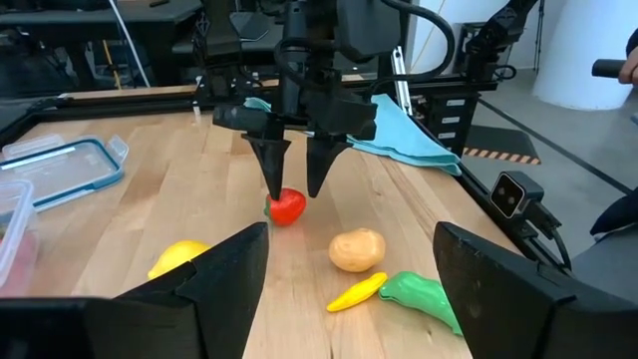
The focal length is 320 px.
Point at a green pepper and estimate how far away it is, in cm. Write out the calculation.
Location: (417, 292)
Edge pixels: (421, 310), (435, 281)
Span in the image = sqrt((435 - 421)^2 + (310 - 281)^2) = 32 px
Real span: about 2.8 cm
Distance = focal length * real span / span in the image = 320 * 2.8 / 32 = 28.0 cm
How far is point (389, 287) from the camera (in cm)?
29.8
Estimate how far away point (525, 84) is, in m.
3.491
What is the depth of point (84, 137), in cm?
55.5
